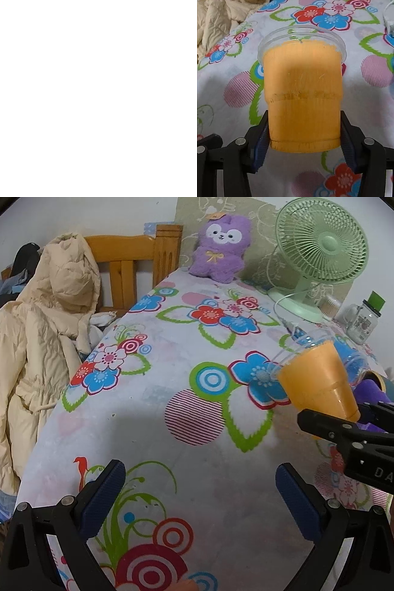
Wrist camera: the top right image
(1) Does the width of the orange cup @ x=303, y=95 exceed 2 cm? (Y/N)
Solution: Y.
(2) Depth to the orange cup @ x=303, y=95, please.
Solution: It's roughly 9 cm from the lens.
